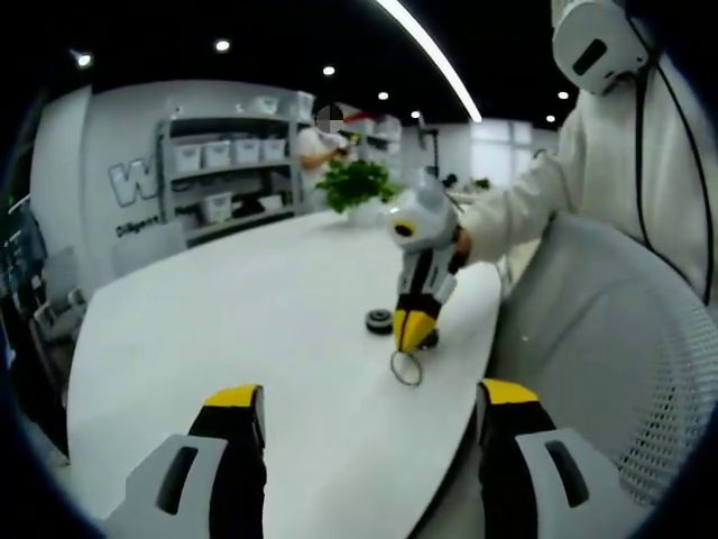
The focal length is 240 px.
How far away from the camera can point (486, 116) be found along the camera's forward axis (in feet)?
12.242

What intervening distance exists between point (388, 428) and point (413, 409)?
0.033 metres

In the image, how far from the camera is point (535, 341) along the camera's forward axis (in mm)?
213

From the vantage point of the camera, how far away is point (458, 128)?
4.172 metres

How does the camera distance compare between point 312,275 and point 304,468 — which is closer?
point 304,468

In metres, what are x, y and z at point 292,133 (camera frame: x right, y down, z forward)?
(-0.825, -1.593, 2.244)

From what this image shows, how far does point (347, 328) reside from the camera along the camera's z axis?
1.117 ft

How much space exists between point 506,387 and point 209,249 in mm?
1042

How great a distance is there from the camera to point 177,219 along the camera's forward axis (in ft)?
6.286

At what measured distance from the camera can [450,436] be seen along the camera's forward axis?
171 millimetres

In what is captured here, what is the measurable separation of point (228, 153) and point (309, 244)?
1.846 m

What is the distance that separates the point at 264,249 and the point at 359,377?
639mm

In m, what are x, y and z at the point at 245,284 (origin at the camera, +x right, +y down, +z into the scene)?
(-0.278, 0.021, 0.500)

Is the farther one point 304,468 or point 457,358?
point 457,358

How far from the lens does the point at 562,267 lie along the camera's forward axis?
228 millimetres

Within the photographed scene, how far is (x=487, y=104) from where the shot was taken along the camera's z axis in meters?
3.553

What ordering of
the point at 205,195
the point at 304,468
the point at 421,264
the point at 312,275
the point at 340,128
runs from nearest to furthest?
1. the point at 304,468
2. the point at 421,264
3. the point at 312,275
4. the point at 205,195
5. the point at 340,128

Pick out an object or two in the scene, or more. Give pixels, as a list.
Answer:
- ring [405,367]
